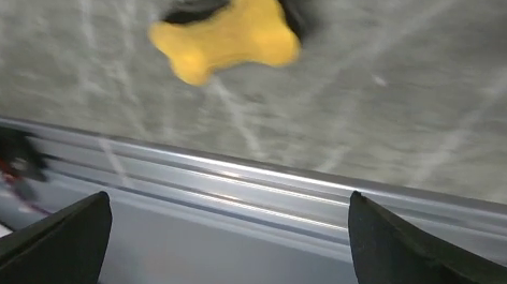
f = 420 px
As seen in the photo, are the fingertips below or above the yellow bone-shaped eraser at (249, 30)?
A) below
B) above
A)
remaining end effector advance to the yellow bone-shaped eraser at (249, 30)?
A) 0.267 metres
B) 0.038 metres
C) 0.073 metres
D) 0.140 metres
C)
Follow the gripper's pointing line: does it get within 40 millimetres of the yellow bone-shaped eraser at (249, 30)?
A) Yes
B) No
A)
